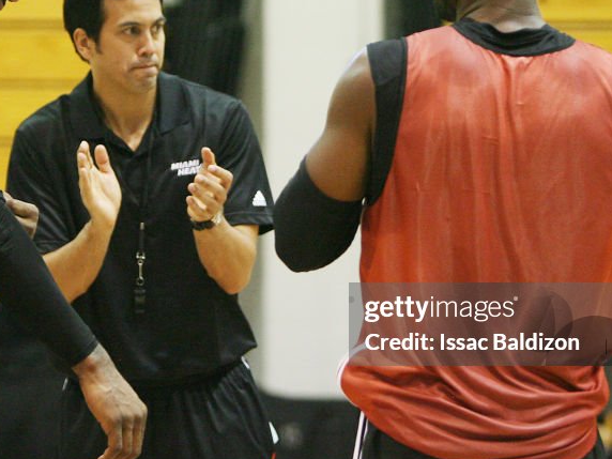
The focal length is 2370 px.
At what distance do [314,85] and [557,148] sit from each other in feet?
30.4

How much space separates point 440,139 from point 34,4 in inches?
399

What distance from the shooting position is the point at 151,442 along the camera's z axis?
579 cm

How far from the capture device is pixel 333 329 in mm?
13626

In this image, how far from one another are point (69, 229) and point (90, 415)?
1.68ft

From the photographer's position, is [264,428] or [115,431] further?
[264,428]

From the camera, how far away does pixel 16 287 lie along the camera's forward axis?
452 centimetres

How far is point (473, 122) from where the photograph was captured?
4121mm

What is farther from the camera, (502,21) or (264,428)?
(264,428)

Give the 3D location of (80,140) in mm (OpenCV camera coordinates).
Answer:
(-583, -230, 6121)

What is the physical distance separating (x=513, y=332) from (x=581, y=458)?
280mm

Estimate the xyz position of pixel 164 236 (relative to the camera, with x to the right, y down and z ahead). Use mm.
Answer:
(-360, 19, 6016)

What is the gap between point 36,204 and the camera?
5.99m

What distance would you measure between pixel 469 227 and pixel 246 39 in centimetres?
976

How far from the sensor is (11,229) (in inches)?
178

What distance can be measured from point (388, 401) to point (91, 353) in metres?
0.74

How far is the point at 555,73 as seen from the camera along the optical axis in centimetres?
419

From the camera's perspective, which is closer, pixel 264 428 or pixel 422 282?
pixel 422 282

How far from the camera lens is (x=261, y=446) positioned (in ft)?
19.8

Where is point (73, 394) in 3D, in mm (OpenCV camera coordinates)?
(-585, 414, 5952)

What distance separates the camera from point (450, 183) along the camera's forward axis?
4148 mm
